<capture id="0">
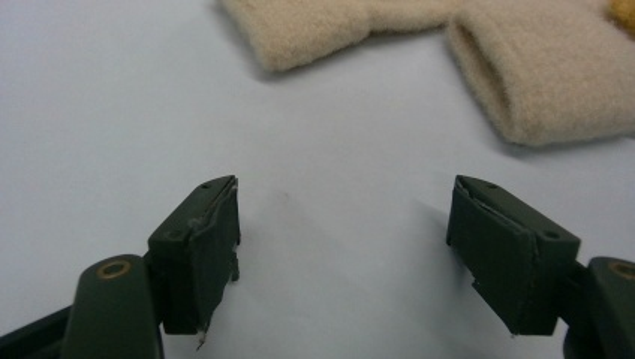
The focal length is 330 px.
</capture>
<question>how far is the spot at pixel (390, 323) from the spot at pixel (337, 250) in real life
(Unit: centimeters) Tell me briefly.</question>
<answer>Estimated: 2.7 centimeters.</answer>
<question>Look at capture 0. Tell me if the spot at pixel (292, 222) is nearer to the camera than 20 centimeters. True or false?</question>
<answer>True.</answer>
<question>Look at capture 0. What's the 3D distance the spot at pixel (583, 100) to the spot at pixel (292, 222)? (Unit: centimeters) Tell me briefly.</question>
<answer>Straight line: 10.9 centimeters.</answer>
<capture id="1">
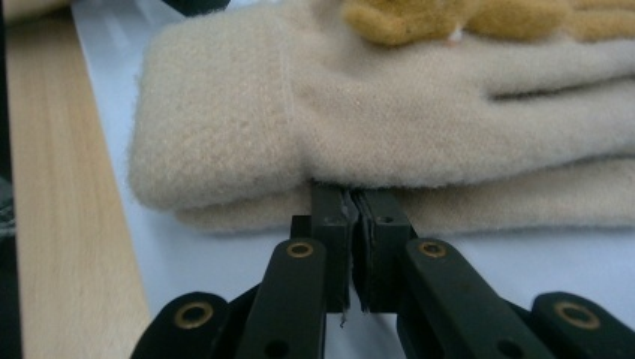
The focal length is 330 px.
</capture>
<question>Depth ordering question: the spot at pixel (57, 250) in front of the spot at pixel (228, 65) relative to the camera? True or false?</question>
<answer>False.</answer>
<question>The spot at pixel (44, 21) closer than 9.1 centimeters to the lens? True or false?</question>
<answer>False.</answer>
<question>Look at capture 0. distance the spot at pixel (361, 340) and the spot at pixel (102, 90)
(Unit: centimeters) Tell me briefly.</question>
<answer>It comes to 14.8 centimeters.</answer>
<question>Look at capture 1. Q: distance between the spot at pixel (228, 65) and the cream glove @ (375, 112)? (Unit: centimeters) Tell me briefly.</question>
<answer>Straight line: 4.5 centimeters.</answer>
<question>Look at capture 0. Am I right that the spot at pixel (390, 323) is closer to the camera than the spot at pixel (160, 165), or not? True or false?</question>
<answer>True.</answer>
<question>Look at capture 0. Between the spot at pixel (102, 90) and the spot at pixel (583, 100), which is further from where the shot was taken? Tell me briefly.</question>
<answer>That would be the spot at pixel (102, 90).</answer>
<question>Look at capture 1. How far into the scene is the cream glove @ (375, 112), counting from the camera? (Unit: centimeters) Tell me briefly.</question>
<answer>About 9.0 centimeters from the camera.</answer>
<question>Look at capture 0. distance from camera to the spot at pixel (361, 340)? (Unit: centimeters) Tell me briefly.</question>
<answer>About 9.6 centimeters.</answer>
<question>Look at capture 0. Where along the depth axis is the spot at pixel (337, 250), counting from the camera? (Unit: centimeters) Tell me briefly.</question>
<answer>That's 10.8 centimeters.</answer>
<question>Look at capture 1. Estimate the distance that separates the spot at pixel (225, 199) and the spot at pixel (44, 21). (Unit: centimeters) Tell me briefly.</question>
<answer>Approximately 22.5 centimeters.</answer>
